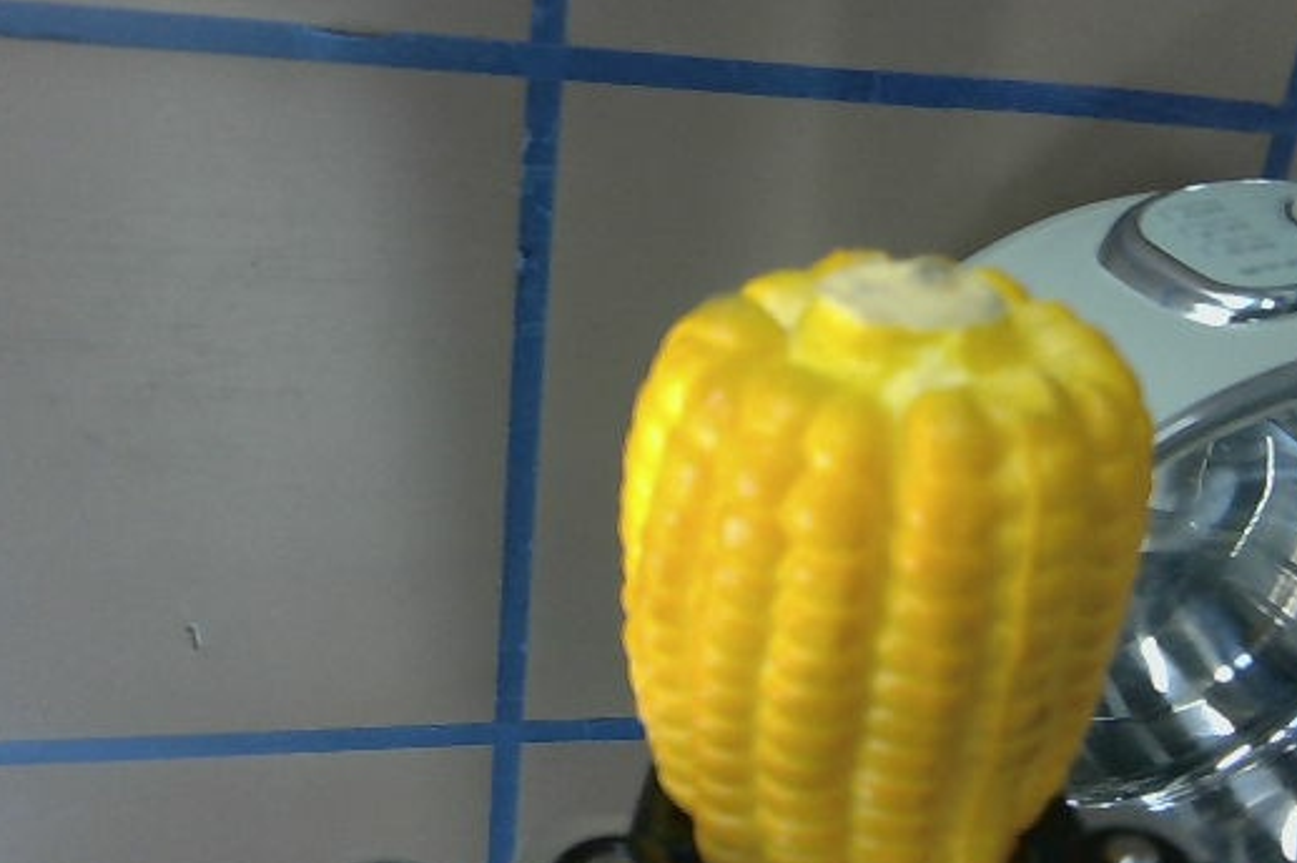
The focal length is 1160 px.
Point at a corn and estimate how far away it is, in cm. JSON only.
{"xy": [886, 487], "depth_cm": 9.7}
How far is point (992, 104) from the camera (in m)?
0.357
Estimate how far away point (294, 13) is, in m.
0.310
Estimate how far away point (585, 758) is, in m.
0.427
